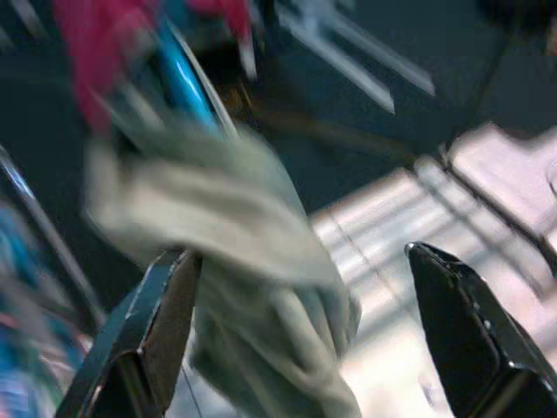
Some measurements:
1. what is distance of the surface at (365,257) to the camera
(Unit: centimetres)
About 91.6 centimetres.
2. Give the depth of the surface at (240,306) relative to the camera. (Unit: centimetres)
About 11.4 centimetres.
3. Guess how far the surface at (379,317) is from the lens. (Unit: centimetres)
About 84.7 centimetres.
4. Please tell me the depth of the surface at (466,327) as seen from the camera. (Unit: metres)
About 0.078 metres.
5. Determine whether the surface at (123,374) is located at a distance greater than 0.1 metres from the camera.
No.
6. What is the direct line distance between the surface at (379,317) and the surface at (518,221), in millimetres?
About 442 millimetres.
